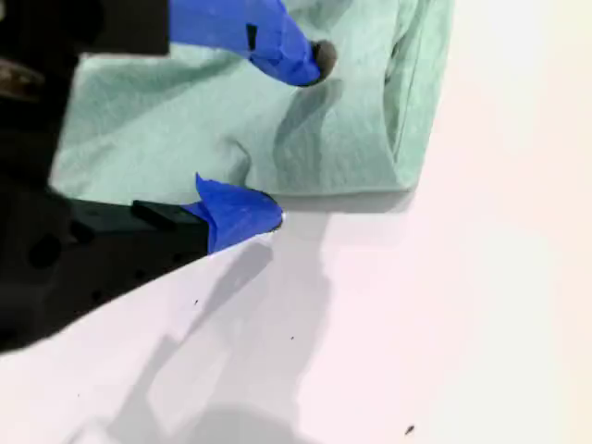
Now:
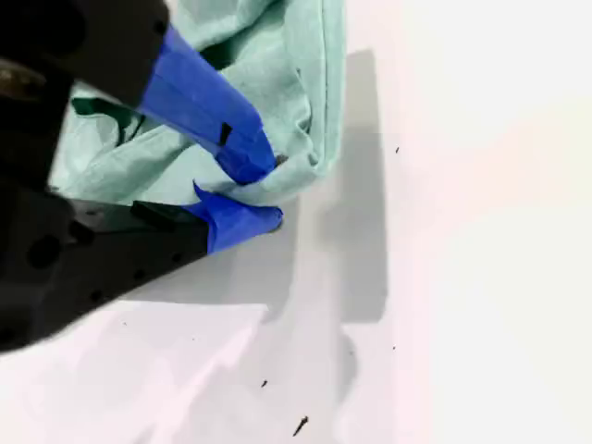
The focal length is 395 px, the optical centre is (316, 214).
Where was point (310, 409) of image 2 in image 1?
out of view
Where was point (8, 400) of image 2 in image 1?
[36, 392]
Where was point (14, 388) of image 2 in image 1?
[45, 380]
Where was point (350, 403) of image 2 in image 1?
out of view
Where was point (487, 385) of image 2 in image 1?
out of view
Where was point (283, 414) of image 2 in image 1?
out of view
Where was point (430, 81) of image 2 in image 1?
out of view
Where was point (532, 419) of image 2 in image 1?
out of view
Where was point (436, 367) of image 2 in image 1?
out of view
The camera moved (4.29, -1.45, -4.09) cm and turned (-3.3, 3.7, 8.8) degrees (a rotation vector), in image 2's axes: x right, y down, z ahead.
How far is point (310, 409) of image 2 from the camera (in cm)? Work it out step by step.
Same point in image 1: out of view, so can't triangulate
Estimated depth ≈ 15.1 cm
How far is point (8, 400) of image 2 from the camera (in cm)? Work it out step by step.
Same point in image 1: (36, 392)
Lens distortion: too large to triangulate
Estimated depth ≈ 21.0 cm
